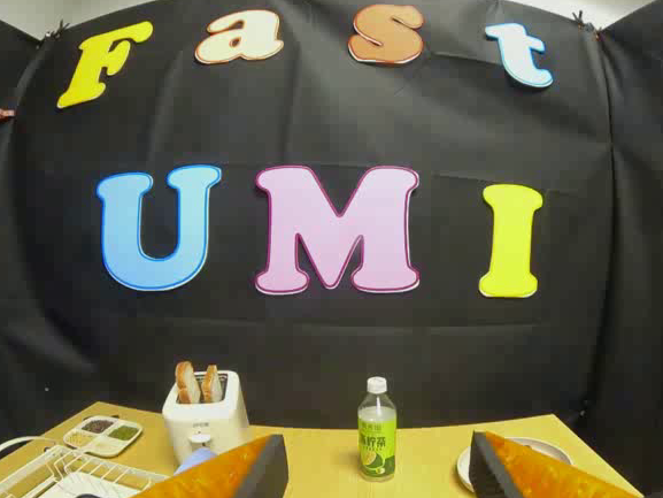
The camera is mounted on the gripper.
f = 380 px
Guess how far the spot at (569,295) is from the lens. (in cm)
The camera is 78.3 cm from the spot at (569,295).
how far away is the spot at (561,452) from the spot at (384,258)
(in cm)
Around 55.8 cm, point to point.
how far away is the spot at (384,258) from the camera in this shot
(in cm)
It's about 77.6 cm away.
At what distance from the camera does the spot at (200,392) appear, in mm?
Roughly 563 mm.
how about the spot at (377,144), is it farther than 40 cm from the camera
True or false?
true
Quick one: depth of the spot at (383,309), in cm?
It's 77.3 cm away.
